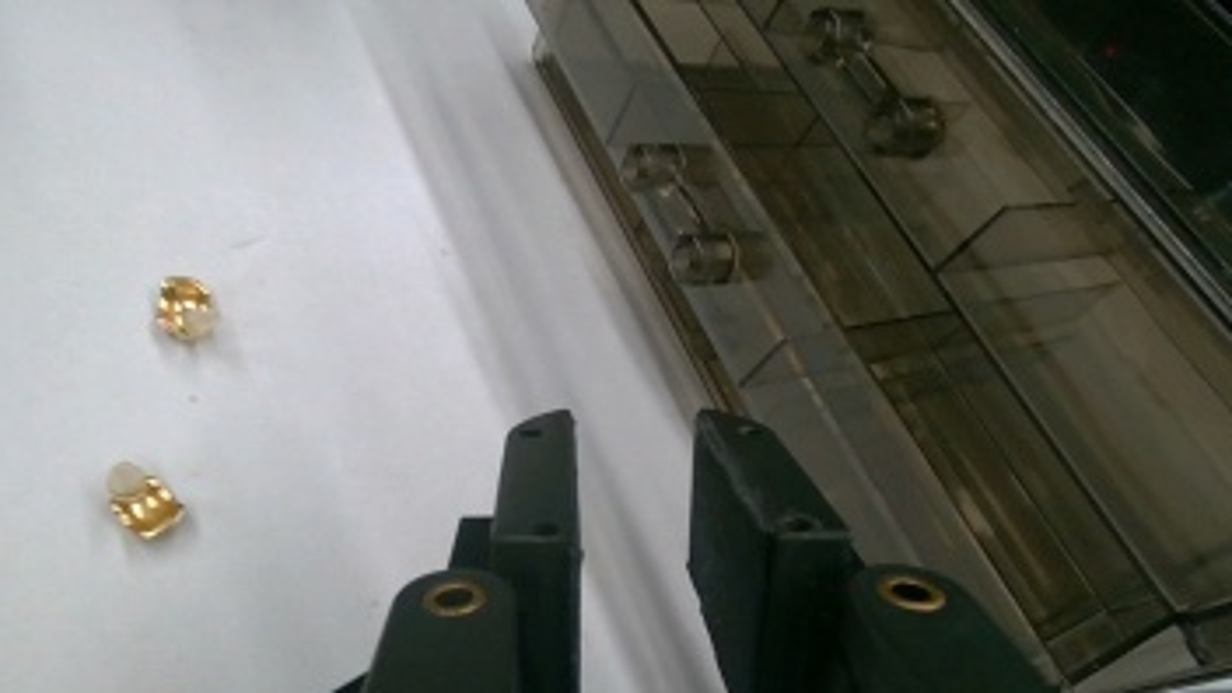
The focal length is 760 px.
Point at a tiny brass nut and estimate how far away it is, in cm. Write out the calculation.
Position in the image: (187, 313)
Endpoints: (157, 295), (216, 325)
Size in pixels = √((216 - 157)² + (325 - 295)²) = 66 px
Real size ≈ 1.3 cm
Depth = focal length · real size / size in pixels = 760 · 1.3 / 66 = 15.0 cm
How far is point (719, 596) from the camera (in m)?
0.09
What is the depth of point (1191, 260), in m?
0.12
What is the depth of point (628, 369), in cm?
20.5
